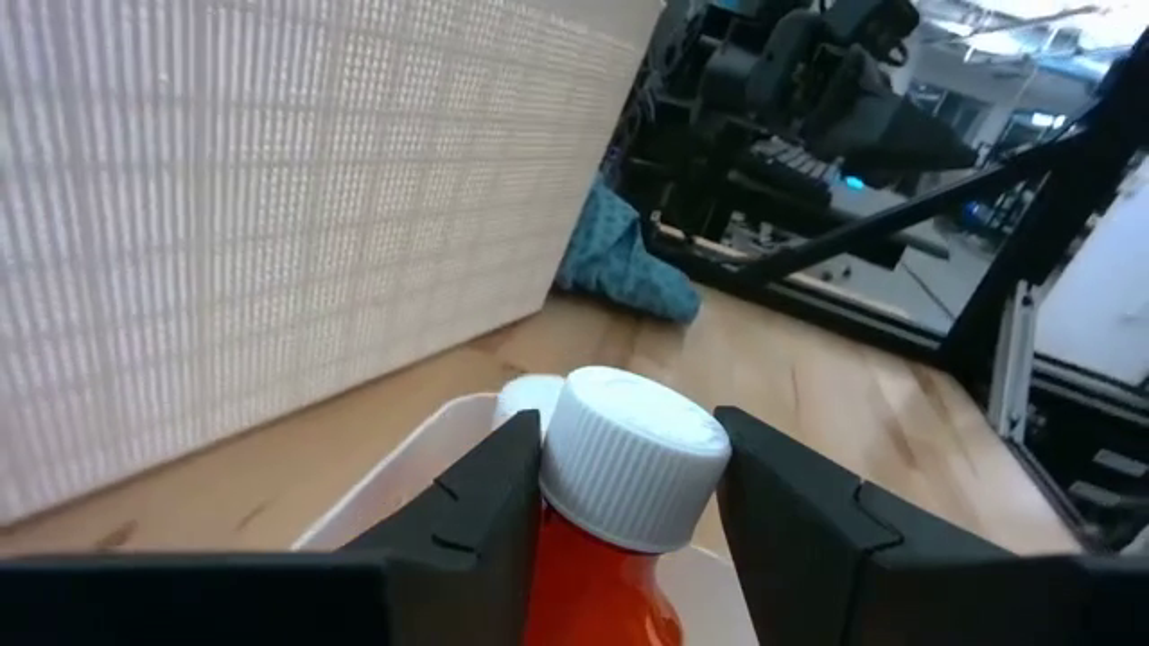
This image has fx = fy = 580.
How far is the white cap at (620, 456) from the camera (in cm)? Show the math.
Real size ≈ 2.7 cm
Opposite edges: (549, 423), (709, 498)
Apparent size = √((709 - 549)² + (498 - 423)²) = 177 px
Depth = focal length × real size / apparent size = 580 × 2.7 / 177 = 8.8 cm
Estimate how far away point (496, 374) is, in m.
0.347
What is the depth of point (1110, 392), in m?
0.596
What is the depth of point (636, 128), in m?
0.548
